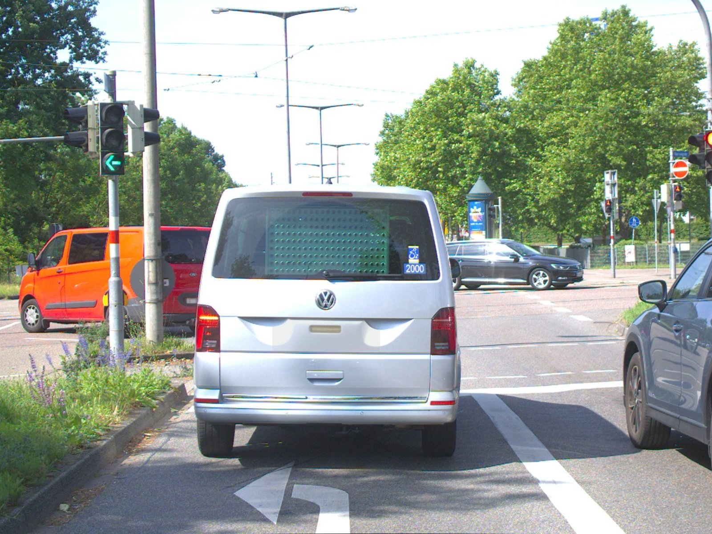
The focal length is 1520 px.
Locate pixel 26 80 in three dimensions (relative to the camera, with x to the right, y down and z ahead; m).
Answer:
(-15.72, -8.84, 72.93)

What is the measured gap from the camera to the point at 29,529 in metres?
7.74

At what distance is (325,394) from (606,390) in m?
7.01

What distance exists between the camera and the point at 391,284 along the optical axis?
9774mm

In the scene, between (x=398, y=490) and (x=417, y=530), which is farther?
(x=398, y=490)

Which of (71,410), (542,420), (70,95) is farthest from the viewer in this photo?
(70,95)

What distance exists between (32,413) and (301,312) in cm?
248

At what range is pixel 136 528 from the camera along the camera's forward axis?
823cm

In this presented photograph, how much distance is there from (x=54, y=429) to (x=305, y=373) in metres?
1.99

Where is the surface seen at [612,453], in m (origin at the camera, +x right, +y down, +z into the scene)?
(1.90, 1.37, 11.31)

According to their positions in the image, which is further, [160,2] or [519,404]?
[160,2]

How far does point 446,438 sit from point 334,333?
1.16 metres

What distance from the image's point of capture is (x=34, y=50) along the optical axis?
70062 mm

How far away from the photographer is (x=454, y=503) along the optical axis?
9.14 metres

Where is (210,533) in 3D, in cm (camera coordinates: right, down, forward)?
(-77, 140, 807)

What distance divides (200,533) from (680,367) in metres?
3.96

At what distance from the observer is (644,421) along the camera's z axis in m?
11.8

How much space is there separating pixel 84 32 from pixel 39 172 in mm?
8511

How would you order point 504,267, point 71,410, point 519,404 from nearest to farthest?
point 71,410 → point 519,404 → point 504,267

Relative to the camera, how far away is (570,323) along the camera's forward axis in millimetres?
28035

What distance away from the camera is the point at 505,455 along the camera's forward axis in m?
11.1

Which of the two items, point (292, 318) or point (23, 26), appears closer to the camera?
point (292, 318)

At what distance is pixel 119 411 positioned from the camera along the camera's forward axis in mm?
11725
